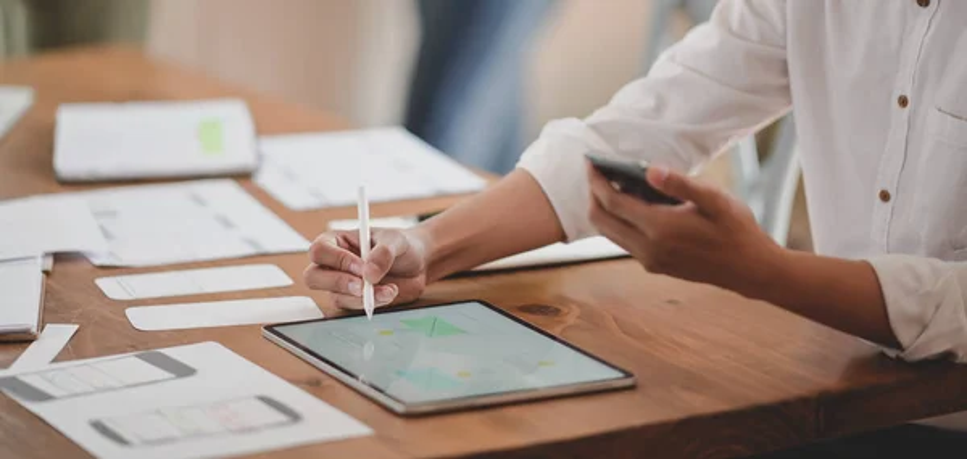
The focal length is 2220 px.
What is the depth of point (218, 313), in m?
1.945
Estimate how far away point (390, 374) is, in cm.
176.4
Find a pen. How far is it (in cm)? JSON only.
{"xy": [365, 248], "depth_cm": 196.4}
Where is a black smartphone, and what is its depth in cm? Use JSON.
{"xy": [630, 179], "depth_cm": 179.0}
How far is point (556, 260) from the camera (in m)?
2.141
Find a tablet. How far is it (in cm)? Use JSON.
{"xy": [447, 356], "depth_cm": 180.5}
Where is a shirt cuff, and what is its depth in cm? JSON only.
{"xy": [564, 173], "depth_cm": 214.5}
